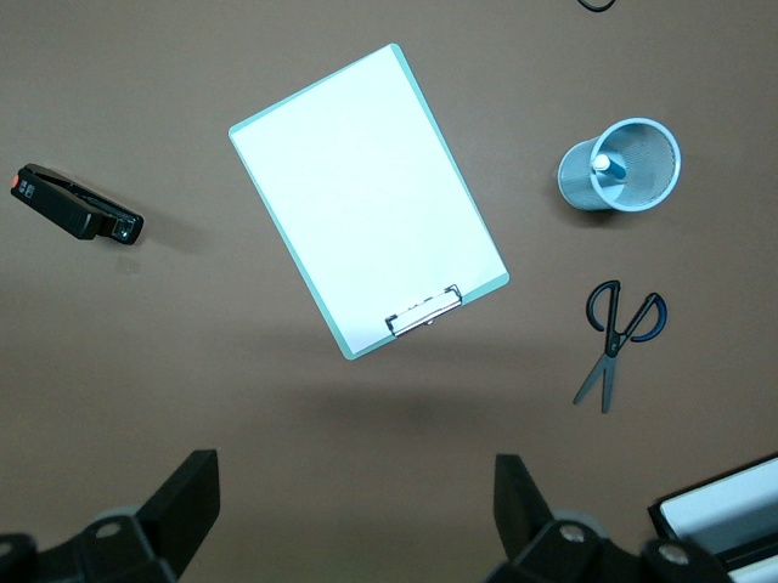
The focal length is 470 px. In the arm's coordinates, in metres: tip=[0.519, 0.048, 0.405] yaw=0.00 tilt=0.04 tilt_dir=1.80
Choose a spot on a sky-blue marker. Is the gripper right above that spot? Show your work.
Sky-blue marker: pixel (604, 165)
Spot straight below the gripper: (382, 317)
Gap right in the picture: about 0.211 m
Gap up in the picture: about 0.155 m
Picture right, in the arm's axes = (cos(yaw), sin(yaw)) = (cos(0.00), sin(0.00)) = (1.000, 0.000)
Picture up, in the arm's axes = (-sin(yaw), cos(yaw)) = (0.000, 1.000)
Move = gap right * picture right + gap up * picture up = 0.211 * (1.000, 0.000) + 0.155 * (0.000, 1.000) = (0.211, 0.155) m
Target = tip + move = (0.519, 0.048) + (0.211, 0.155) = (0.730, 0.203) m
Length of the move = sqrt(0.211^2 + 0.155^2) = 0.262 m
Lined up (within 0.02 m)? 0.262 >= 0.02, so no
